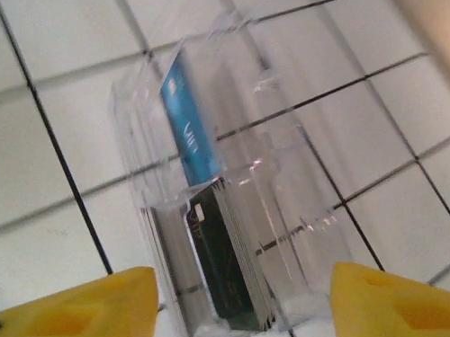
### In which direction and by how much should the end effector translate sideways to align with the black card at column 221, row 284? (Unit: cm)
1.0 centimeters left.

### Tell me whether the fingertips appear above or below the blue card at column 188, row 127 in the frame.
Below.

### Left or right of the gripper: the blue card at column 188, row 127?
Left.

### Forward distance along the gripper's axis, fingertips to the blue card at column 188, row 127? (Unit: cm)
16.0 centimeters.

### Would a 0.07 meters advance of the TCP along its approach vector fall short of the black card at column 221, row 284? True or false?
True.

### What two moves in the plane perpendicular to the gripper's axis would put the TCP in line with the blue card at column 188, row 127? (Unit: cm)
3.4 centimeters left, 2.1 centimeters down.

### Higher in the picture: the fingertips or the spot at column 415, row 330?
The fingertips.

